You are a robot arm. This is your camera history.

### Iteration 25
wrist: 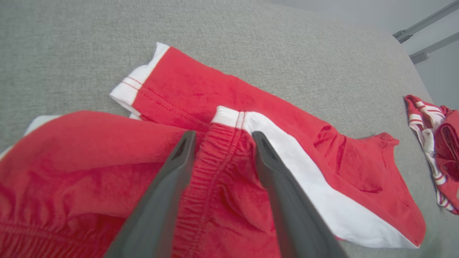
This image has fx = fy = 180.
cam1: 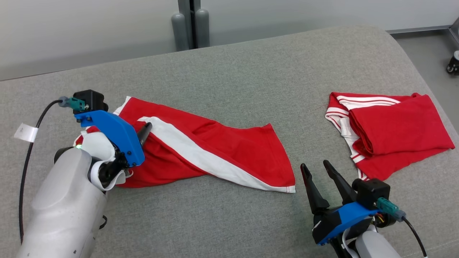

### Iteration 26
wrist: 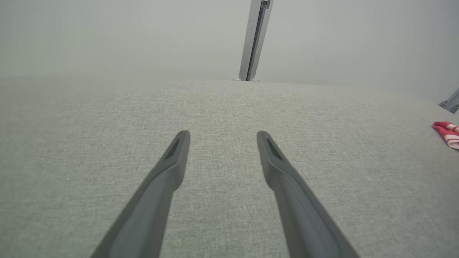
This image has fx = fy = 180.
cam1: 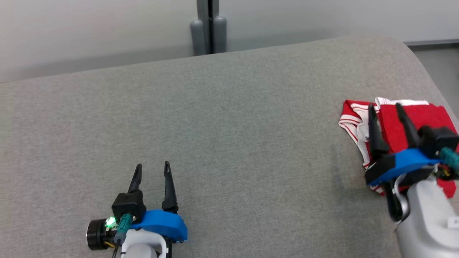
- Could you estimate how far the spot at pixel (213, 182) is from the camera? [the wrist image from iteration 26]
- The spot at pixel (213, 182) sits about 16.0 cm away.
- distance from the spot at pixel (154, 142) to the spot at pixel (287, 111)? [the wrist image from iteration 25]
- Around 11.2 cm.
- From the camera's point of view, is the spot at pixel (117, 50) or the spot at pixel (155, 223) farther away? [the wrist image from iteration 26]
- the spot at pixel (117, 50)
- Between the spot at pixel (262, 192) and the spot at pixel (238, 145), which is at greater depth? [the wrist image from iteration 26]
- the spot at pixel (238, 145)
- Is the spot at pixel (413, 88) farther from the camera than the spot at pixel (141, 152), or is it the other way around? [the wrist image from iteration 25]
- It's the spot at pixel (413, 88).
